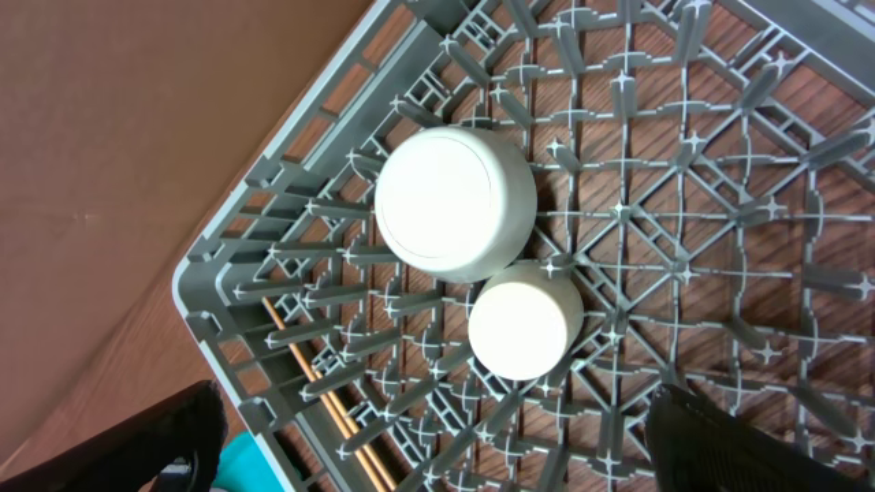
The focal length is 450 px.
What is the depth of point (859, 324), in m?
0.268
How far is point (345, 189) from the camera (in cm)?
43.5
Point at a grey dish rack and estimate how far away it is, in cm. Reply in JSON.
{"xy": [253, 258], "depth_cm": 45.4}
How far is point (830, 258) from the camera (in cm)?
27.7
